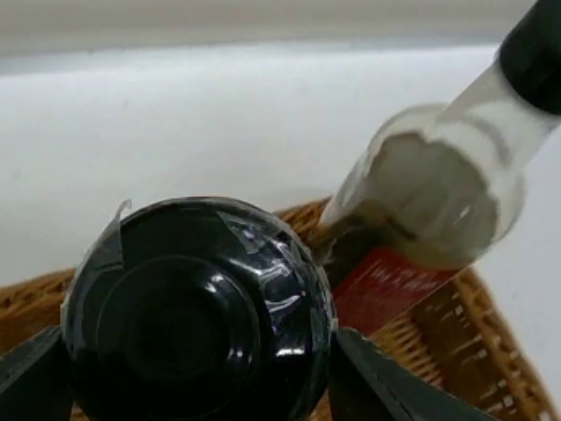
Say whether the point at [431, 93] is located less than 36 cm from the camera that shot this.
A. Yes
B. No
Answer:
B
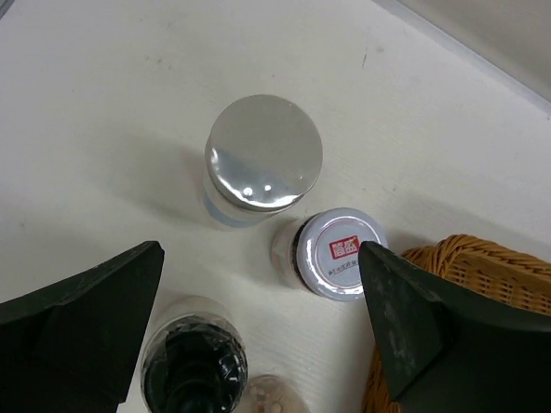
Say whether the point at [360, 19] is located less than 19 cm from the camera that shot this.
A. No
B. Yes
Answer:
A
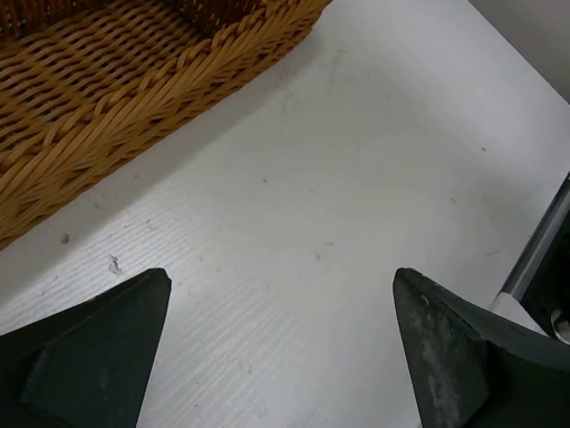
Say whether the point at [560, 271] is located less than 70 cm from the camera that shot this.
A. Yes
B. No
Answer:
A
